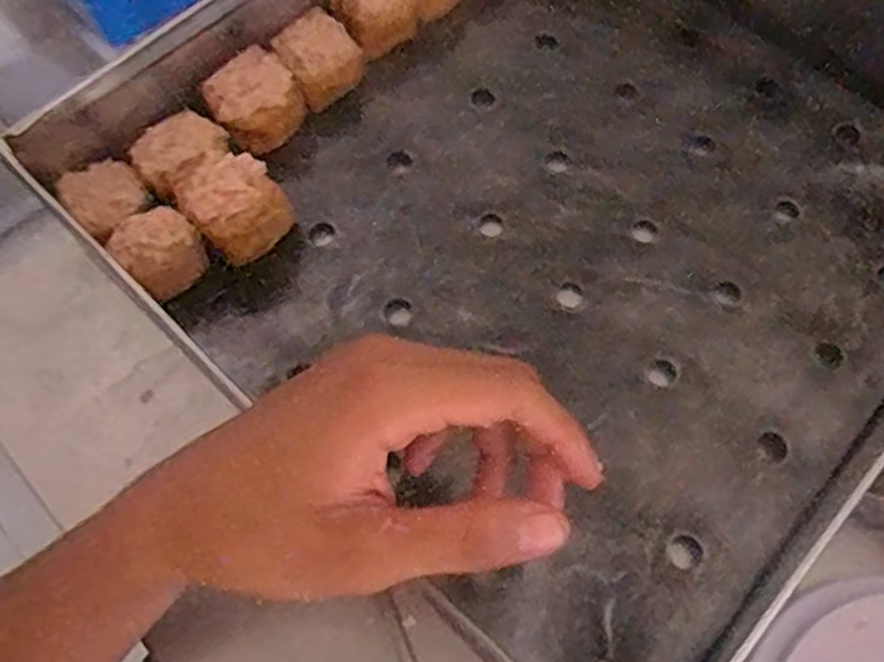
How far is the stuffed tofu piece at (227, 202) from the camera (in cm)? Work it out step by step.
Edge pixels: (200, 161), (272, 250)
Physical size ≈ 6.3 cm
Size in the image = √((272 - 200)² + (250 - 161)²) = 114 px
Focal length ≈ 770 px
Distance = focal length · physical size / size in the image = 770 · 6.3 / 114 = 42.6 cm
